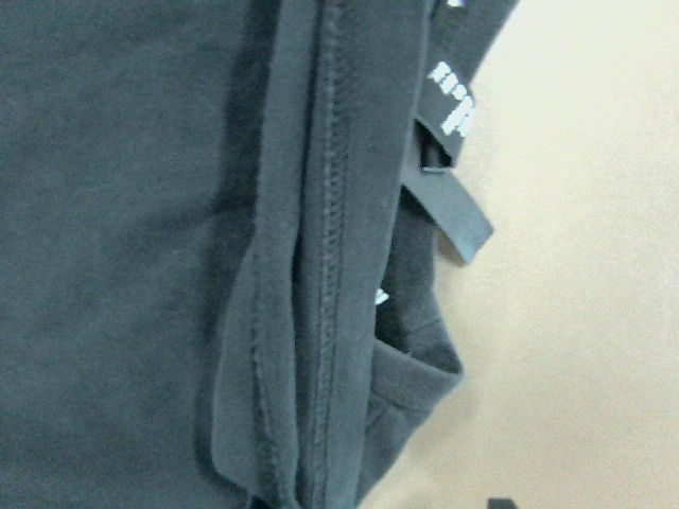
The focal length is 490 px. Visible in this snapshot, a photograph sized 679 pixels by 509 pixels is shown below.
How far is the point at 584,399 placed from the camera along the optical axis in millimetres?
184

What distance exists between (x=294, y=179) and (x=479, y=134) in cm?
6.7

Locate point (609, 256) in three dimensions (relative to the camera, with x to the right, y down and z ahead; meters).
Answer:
(0.100, 0.001, 0.182)

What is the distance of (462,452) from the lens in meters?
0.174

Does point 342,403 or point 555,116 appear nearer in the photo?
point 342,403

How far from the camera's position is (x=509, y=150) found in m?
0.171

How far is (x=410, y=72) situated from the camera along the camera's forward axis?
0.146 metres

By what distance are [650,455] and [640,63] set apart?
0.495ft

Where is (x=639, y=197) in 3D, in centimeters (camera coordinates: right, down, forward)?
(11.2, -2.1, 18.4)

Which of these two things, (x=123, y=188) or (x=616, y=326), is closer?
(x=123, y=188)

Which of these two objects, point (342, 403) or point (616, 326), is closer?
point (342, 403)

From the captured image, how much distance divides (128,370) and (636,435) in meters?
0.188

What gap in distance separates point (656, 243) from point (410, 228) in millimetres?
102

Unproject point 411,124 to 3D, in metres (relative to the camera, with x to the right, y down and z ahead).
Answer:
(0.021, -0.039, 0.148)

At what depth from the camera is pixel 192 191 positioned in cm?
15.7

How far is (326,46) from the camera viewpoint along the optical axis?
0.145 metres

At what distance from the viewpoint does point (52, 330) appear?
0.153 m

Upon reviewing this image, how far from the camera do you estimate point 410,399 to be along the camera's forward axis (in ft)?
0.505

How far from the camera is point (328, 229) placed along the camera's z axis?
14.3 cm

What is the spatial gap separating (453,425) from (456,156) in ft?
0.305

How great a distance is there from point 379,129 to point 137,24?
0.082 m
